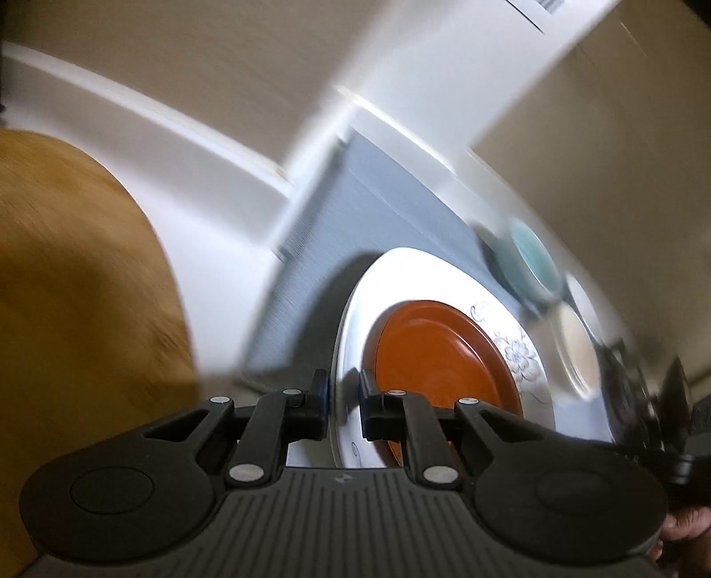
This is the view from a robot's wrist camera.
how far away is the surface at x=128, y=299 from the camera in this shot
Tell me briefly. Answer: Approximately 13.8 centimeters.
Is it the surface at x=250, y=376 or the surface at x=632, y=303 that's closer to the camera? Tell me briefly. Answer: the surface at x=250, y=376
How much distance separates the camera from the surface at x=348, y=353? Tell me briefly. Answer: The surface at x=348, y=353 sits about 16.4 centimeters away.
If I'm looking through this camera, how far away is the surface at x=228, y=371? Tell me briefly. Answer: The surface at x=228, y=371 sits about 16.6 centimeters away.
